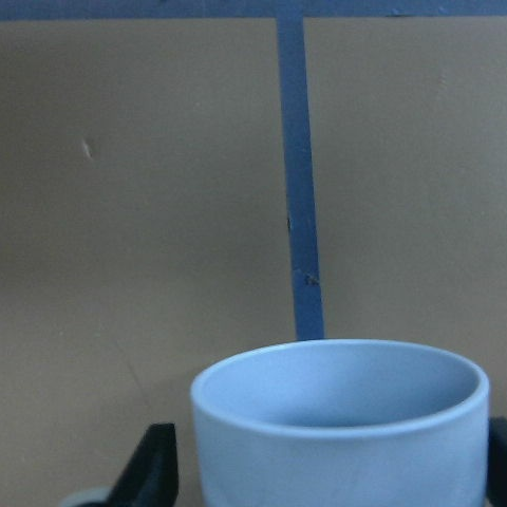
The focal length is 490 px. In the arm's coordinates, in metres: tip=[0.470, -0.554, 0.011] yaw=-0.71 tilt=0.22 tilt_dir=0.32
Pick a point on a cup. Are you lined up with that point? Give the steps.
Cup: pixel (305, 449)
Where the gripper would land: (324, 431)
Error right in the picture ≈ -0.013 m
Error up in the picture ≈ 0.009 m, after correcting for the viewing angle (in raw pixels, the point is below the landing spot)
Picture right, in the arm's axes = (cos(yaw), sin(yaw)) = (cos(-0.71), sin(-0.71)) = (0.758, -0.652)
Picture up, in the arm's axes = (-sin(yaw), cos(yaw)) = (0.652, 0.758)
Move = error right * picture right + error up * picture up = -0.013 * (0.758, -0.652) + 0.009 * (0.652, 0.758) = (-0.004, 0.015) m
Goal = tip + move = (0.470, -0.554) + (-0.004, 0.015) = (0.466, -0.539) m
Length of the move = sqrt((-0.004)^2 + 0.015^2) = 0.016 m
Lined up (within 0.02 m)? 0.016 < 0.02, so yes
